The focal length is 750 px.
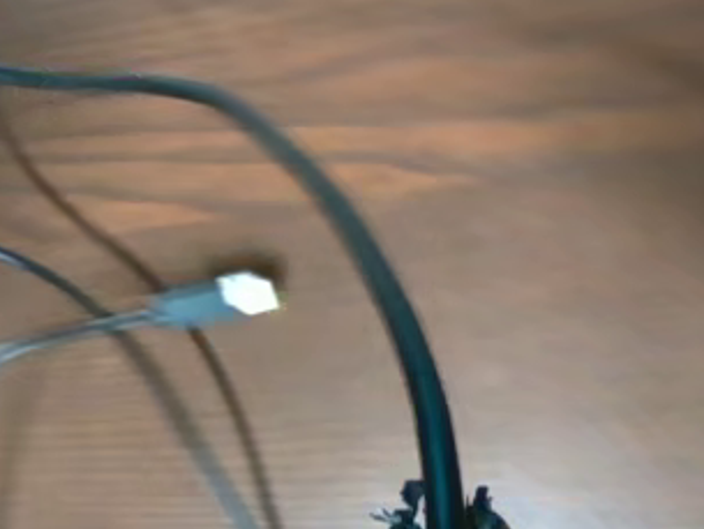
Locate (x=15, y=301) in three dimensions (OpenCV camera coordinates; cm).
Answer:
(-14.5, 1.7, 34.0)

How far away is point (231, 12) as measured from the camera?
0.32 m

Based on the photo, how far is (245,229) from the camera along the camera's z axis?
30.3 centimetres

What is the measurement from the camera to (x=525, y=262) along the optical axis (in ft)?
0.85

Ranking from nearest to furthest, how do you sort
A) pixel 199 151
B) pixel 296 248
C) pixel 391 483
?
pixel 391 483, pixel 296 248, pixel 199 151

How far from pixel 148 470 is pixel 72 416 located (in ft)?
0.14

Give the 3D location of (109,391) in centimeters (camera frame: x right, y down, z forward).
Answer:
(-9.8, 5.3, 31.5)

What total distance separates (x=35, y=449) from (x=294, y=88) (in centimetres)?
18.5

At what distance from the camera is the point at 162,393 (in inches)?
12.03

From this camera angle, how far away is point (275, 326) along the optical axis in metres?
0.29

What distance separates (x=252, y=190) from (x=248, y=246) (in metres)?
0.02

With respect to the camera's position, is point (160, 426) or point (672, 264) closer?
point (672, 264)

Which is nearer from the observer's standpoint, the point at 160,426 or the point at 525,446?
the point at 525,446

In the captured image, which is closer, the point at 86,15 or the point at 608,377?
the point at 608,377

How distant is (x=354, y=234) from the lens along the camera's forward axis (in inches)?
11.23

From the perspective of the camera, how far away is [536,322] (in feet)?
0.83

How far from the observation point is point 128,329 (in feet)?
1.04

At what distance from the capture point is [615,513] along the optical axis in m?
0.23

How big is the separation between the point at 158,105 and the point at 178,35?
0.03 m

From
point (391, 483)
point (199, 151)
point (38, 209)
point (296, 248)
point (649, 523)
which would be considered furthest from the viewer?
point (38, 209)

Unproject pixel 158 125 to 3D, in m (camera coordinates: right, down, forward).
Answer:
(-0.079, -0.057, 0.326)

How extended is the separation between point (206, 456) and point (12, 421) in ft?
0.31

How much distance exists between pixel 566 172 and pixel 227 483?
0.565ft
